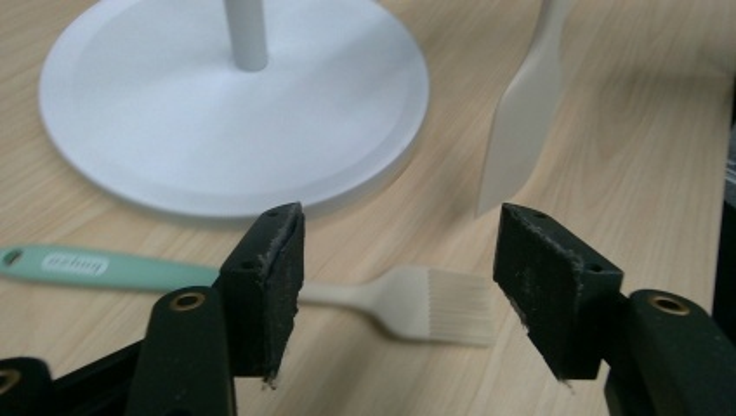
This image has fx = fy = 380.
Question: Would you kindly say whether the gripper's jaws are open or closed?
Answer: The gripper's jaws are open, with a gap between them.

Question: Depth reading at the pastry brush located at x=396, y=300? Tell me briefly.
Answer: Close to 15.7 cm.

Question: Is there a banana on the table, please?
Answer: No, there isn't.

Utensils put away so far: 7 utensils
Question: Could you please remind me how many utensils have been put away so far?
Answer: So far, 7 utensils have been put away.

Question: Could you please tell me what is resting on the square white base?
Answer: The white base is actually round rather than square, and a pale post rises from it.

